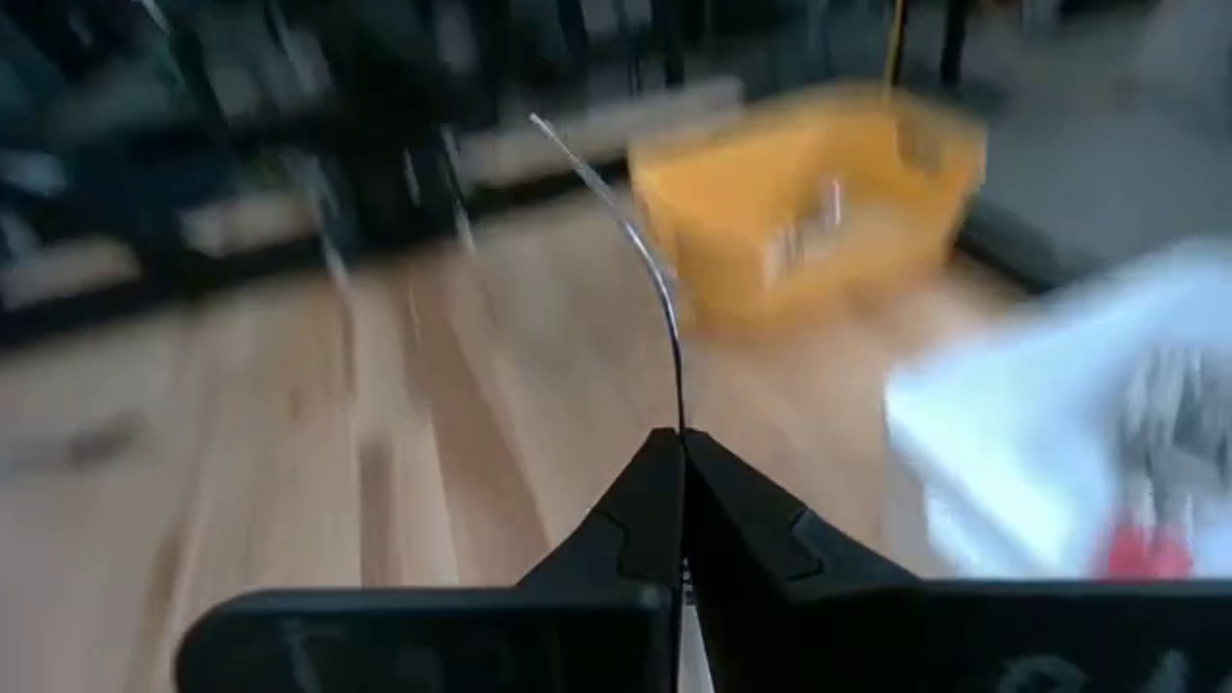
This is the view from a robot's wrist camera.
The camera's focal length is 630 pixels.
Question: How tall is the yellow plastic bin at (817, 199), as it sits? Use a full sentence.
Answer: The yellow plastic bin at (817, 199) rises 7.6 centimetres from the table.

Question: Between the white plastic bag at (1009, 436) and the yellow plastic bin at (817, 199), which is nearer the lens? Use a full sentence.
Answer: Looking at the yellow plastic bin at (817, 199) and the white plastic bag at (1009, 436), what sits nearer the lens is the white plastic bag.

